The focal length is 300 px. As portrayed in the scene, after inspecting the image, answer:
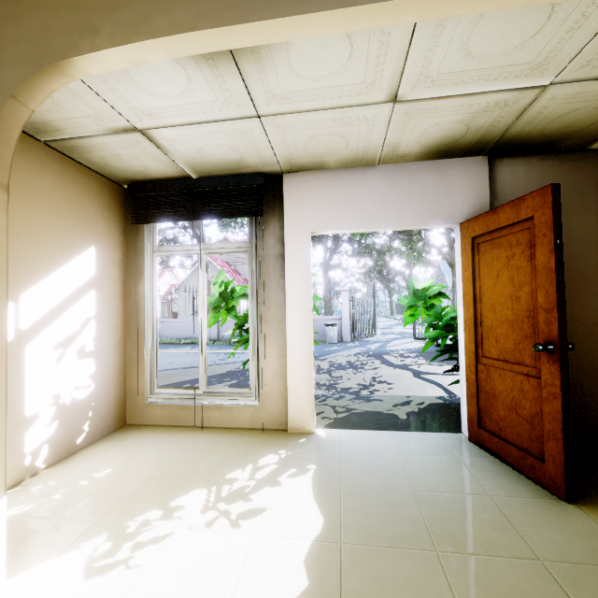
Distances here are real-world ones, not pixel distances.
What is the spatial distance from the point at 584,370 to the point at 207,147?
13.3 ft

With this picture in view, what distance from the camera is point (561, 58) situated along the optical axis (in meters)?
1.79

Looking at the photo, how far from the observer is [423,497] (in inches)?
79.9

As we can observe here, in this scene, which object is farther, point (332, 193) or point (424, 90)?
point (332, 193)

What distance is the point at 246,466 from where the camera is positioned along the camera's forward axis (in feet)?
8.12

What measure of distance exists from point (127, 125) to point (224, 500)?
2.88m

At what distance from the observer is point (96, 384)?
3.04 m

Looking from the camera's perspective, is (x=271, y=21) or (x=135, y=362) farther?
(x=135, y=362)

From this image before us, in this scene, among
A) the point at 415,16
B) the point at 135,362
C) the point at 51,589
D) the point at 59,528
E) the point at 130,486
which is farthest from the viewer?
the point at 135,362

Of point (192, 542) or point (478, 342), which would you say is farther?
point (478, 342)

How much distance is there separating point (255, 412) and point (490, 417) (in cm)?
224

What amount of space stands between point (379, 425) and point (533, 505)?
4.88 feet

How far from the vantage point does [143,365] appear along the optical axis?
11.3ft

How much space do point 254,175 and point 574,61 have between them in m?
2.55

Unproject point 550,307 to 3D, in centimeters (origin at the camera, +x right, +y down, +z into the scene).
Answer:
(171, 6, 203)

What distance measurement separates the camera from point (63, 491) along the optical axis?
7.18 feet

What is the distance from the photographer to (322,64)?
1.80m

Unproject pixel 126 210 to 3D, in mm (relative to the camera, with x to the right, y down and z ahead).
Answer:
(-2027, -1038, 3516)

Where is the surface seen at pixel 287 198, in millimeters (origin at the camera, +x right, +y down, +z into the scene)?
(-126, -1079, 3213)

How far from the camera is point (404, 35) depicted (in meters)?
1.62

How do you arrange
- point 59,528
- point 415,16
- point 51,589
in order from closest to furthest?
point 415,16 < point 51,589 < point 59,528

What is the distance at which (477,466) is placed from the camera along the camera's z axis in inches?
94.5

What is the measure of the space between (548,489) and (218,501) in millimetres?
2275
